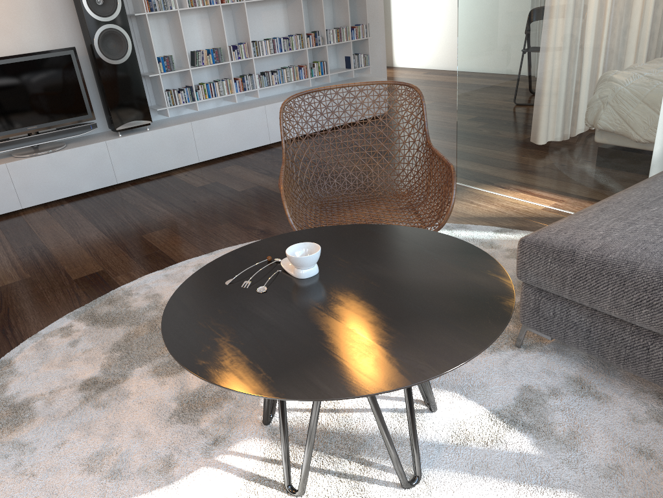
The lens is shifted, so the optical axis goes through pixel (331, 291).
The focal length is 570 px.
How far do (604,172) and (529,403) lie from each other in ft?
4.96

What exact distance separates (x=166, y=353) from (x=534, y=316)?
1.28 meters

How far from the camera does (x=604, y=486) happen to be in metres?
1.38

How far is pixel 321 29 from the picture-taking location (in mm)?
4851

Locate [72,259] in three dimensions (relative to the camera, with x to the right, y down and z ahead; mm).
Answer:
(-1354, -169, 2990)

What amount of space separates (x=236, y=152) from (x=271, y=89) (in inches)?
28.9

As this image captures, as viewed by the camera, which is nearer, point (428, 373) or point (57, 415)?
point (428, 373)

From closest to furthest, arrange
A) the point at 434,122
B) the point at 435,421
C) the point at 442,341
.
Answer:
the point at 442,341 < the point at 435,421 < the point at 434,122

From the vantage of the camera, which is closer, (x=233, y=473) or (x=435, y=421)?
(x=233, y=473)

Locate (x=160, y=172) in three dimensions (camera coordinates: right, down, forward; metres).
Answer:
(-1.27, -0.89, 4.26)

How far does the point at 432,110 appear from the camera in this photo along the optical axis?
5350 millimetres

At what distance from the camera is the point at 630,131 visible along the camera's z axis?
8.22 ft

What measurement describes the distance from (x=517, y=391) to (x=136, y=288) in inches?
67.7

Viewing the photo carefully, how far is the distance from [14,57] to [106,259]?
1698 mm

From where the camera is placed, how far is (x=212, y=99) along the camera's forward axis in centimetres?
467

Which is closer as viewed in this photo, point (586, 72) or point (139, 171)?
point (586, 72)

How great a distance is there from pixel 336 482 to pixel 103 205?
295cm

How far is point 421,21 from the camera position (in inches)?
295

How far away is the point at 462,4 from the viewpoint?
9.76 ft

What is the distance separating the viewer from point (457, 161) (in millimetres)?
3391

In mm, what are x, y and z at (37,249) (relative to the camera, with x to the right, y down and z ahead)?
(-1626, -233, 3163)

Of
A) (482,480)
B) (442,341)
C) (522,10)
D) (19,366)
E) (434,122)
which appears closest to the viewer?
(442,341)

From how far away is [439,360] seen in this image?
111 centimetres
